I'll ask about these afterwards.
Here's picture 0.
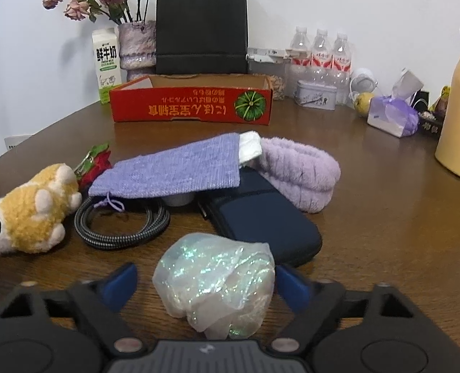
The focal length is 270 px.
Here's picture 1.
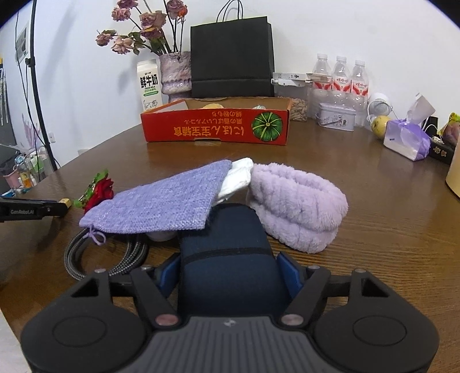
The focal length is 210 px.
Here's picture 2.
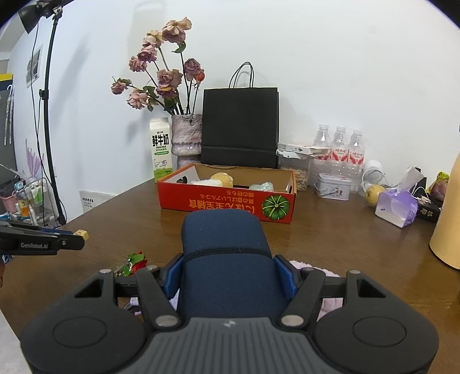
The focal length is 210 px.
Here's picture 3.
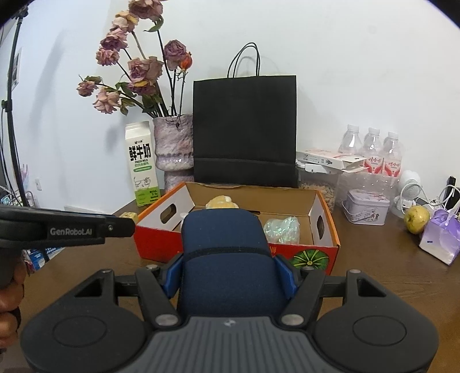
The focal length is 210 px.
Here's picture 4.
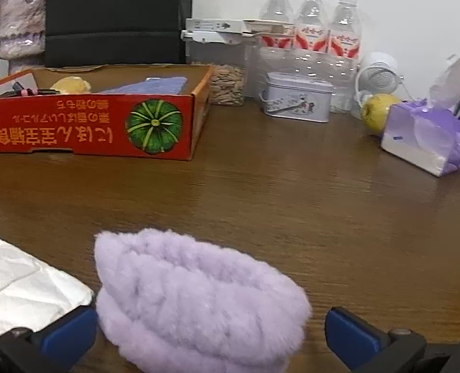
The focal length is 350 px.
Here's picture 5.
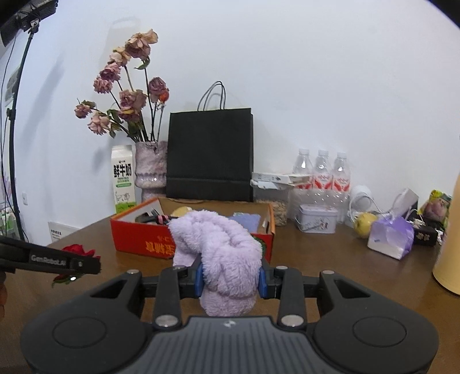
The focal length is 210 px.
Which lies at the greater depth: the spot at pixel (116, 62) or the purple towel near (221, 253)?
the spot at pixel (116, 62)

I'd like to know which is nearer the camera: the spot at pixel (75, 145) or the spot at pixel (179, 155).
the spot at pixel (179, 155)

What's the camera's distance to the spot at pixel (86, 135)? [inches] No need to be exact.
31 in

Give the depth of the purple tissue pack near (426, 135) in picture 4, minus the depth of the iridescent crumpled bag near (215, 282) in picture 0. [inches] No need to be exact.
12 in

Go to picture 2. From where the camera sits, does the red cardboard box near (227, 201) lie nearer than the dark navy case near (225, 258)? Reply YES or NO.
NO

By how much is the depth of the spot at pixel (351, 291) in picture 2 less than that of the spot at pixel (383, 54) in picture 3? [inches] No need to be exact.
11 in

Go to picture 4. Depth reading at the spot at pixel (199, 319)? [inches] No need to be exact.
5 in

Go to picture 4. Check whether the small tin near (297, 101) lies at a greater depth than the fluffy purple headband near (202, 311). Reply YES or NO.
YES

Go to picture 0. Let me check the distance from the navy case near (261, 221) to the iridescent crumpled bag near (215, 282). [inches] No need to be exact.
4 in

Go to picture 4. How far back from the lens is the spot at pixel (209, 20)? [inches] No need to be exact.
21 in

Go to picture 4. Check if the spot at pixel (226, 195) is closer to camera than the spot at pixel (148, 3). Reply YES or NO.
YES

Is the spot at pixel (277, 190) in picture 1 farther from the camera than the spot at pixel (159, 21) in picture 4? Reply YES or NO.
NO

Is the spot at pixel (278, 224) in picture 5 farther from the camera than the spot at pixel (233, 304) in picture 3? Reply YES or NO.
YES

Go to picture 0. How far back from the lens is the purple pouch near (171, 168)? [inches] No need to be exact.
10 in

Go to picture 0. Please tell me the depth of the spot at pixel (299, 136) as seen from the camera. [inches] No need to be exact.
18 in

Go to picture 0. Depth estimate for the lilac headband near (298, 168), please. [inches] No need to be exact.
10 in

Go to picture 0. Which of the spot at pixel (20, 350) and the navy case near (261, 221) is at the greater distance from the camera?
the navy case near (261, 221)

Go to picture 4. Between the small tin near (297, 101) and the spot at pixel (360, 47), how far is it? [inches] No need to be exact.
8 in

